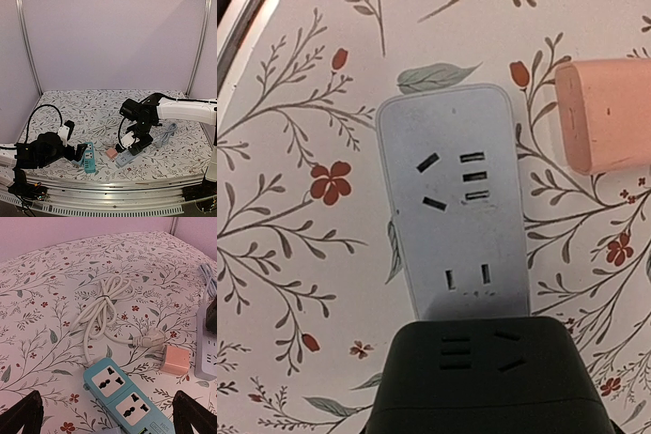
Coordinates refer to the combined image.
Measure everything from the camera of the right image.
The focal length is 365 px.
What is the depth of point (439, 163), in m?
0.114
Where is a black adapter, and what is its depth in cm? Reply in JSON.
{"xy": [489, 418], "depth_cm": 7.3}
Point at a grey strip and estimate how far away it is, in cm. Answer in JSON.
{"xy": [457, 203], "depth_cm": 11.9}
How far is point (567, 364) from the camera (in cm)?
8.9
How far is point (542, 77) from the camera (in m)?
0.132
